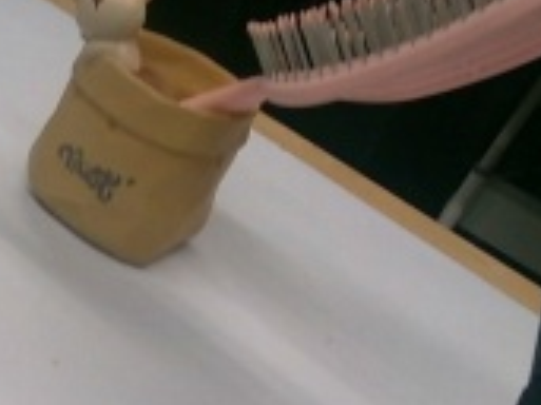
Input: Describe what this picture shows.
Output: A tan sack-shaped pot with a small pale figure on its rim stands on a white tabletop, with a pink hairbrush resting in it.
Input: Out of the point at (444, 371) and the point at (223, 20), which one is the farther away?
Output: point at (223, 20)
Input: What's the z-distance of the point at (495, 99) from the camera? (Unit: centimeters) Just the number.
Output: 167
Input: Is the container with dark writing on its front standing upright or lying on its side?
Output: It is standing upright.
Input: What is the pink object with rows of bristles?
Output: It is a hairbrush.
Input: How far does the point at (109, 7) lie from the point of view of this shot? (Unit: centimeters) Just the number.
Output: 26
